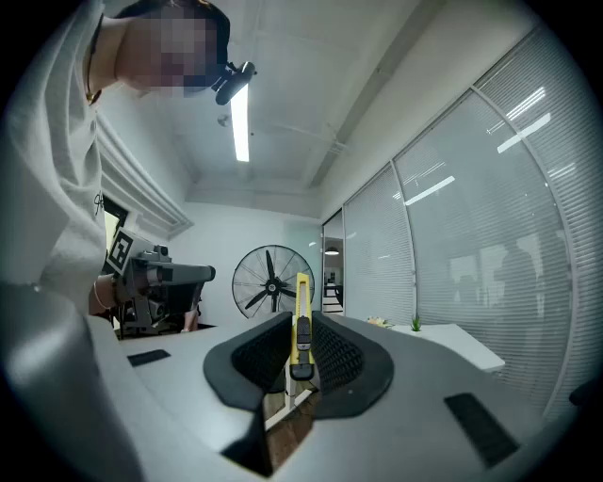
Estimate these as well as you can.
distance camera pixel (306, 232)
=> Approximately 10.1 feet.
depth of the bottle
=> I can't answer that: there isn't a bottle in the photo.
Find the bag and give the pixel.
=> I can't spot any bag.
